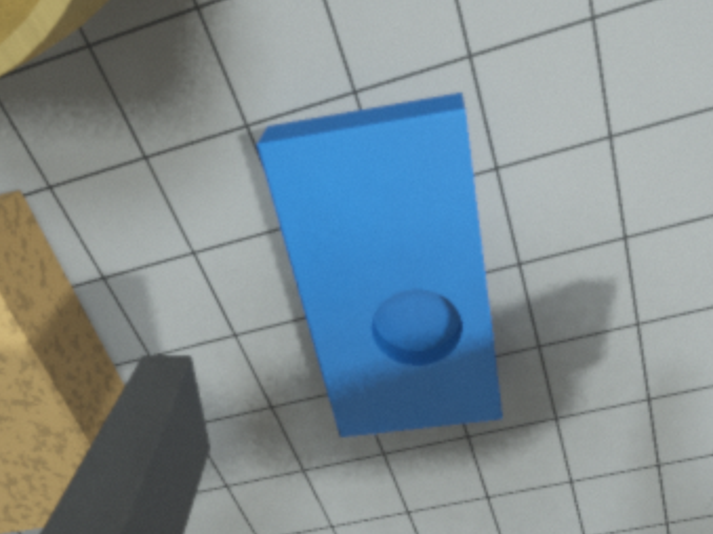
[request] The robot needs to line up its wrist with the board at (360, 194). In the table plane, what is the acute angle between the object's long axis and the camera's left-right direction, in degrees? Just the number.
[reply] 78
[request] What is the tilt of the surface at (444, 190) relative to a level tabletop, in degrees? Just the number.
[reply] 0
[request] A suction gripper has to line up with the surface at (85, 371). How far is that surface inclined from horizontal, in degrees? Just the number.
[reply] 90
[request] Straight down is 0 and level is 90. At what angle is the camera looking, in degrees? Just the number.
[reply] 28
